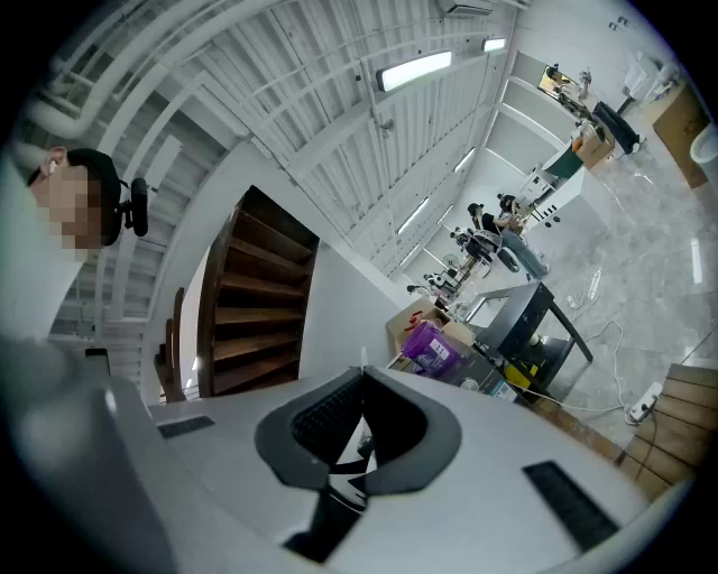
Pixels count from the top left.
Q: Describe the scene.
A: A fisheye view shows a large white indoor workspace with a corrugated ceiling, long lights and dark wooden stairs. Several people are in the room, including one at the left wearing a dark cap and others near tables in the distance. A purple container, cardboard boxes and a black table are near the middle, and the gripper's dark jaws are in front.
Q: which is nearer, the tub located at [429, 348] or point [379, 209]
A: The nearer one is the tub located at [429, 348].
Q: Give the 3D distance separating the tub located at [429, 348] and point [449, 276].
A: About 19.7 ft, straight-line.
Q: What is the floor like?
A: The floor is mostly shiny grey with a marbled, tile-like look.
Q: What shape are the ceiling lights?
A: Long and rectangular
